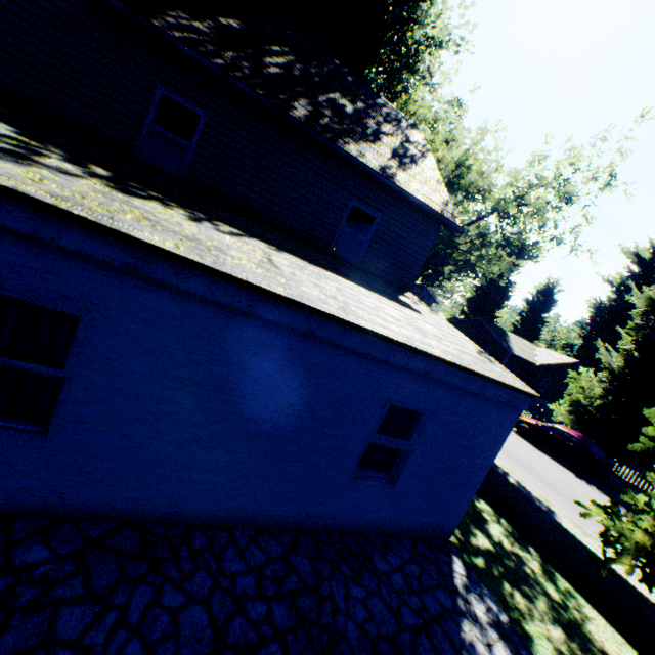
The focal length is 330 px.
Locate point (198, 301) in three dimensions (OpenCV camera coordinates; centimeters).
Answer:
(-147, -30, 372)

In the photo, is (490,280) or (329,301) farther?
(490,280)

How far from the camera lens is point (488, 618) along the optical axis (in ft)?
17.1

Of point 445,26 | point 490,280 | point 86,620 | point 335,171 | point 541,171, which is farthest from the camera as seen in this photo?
point 490,280

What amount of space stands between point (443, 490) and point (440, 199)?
8.61 meters

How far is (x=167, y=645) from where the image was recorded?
10.5 feet

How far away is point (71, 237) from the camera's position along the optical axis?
10.2 feet

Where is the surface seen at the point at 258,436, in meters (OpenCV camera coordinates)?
(-0.95, 1.50, 4.51)

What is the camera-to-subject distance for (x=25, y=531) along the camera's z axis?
3594 millimetres

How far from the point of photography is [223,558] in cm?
428

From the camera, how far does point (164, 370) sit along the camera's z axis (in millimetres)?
3820

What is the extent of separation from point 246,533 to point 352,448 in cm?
197

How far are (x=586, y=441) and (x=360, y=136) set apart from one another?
1883 centimetres

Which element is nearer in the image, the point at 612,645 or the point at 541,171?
the point at 612,645

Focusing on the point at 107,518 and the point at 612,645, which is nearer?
the point at 107,518

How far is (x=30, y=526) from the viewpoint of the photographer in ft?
12.0

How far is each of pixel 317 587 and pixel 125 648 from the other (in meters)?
2.31

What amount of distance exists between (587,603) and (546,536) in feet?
4.85

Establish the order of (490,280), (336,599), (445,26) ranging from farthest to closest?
1. (490,280)
2. (445,26)
3. (336,599)

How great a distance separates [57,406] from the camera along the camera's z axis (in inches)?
139

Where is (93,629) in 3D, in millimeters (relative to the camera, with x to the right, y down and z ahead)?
(-2190, 2832, 3066)

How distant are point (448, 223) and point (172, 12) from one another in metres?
8.40

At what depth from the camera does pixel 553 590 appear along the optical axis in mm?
6645
